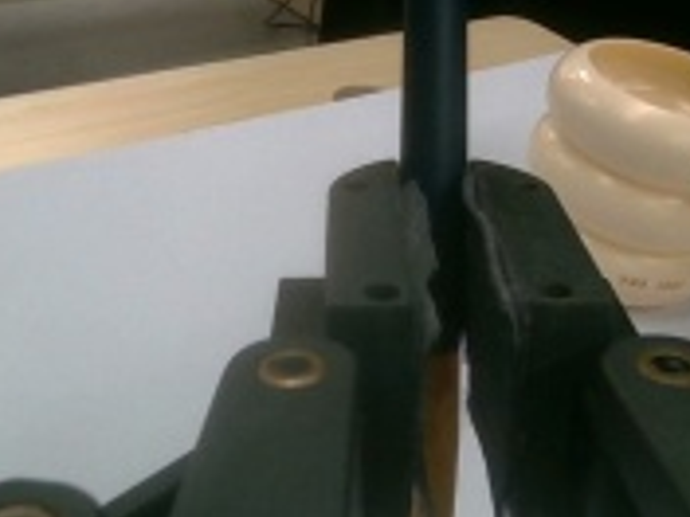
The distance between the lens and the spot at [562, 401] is 0.077 meters.
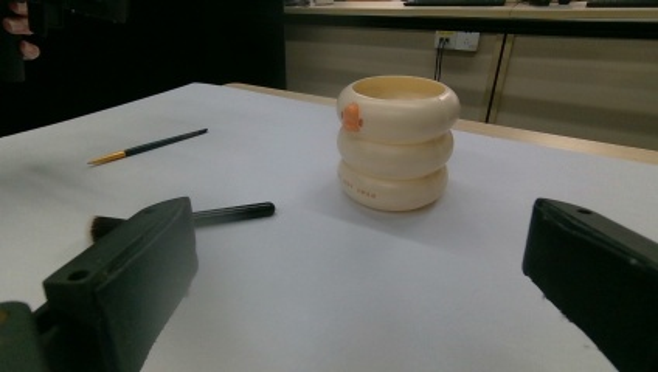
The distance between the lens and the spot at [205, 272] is 0.242 meters.
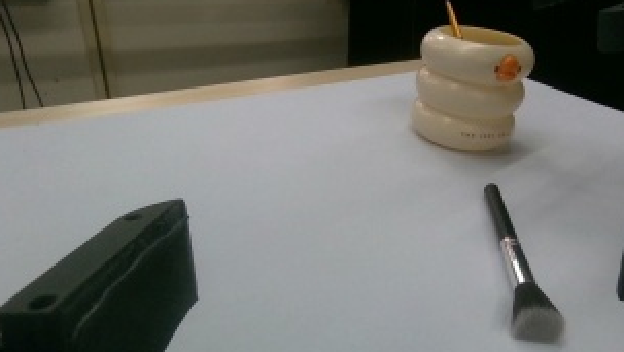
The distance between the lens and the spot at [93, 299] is 0.066 meters.
